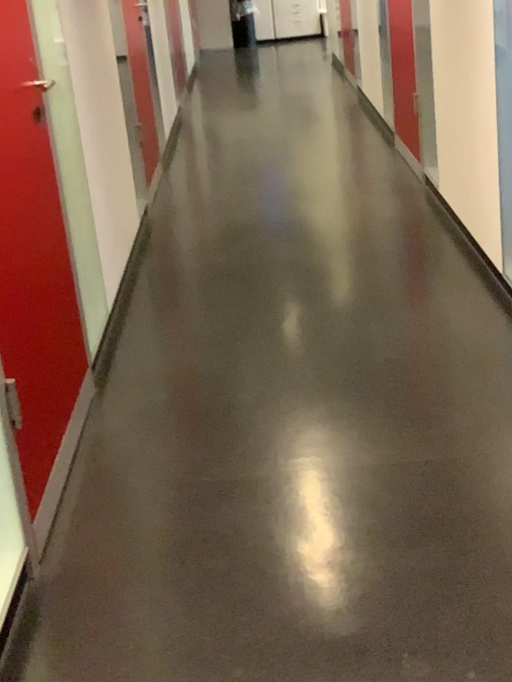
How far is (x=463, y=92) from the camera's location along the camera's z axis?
4.04 metres

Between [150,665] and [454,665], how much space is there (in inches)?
24.1

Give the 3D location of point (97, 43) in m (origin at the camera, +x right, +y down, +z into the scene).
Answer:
(-0.68, -1.28, 4.32)

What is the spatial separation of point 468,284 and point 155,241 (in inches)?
64.0

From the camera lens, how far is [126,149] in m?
4.83

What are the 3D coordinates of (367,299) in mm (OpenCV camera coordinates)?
(432, -163, 4013)

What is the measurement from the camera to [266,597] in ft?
7.78

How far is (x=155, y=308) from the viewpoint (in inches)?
163

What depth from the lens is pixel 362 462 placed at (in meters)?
2.87

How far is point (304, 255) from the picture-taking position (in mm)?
4570

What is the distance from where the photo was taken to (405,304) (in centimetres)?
392

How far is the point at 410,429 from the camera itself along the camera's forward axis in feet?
9.93

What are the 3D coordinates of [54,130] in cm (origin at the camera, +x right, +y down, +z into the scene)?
(-63, -65, 314)

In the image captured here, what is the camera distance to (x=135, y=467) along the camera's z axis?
2988 mm
